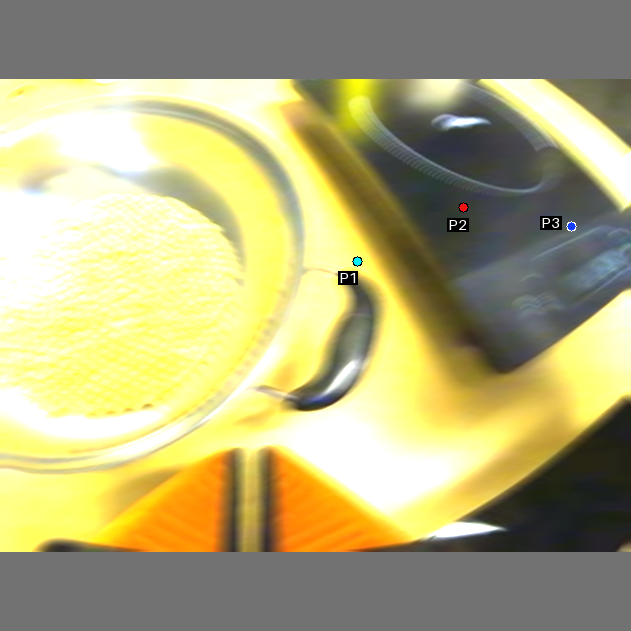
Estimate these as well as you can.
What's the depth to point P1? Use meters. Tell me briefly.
0.289 m, roughly.
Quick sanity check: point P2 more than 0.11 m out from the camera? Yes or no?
Yes
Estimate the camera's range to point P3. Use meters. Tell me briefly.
Looks like 0.271 m.
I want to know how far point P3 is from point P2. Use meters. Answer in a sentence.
They're about 0.107 m apart.
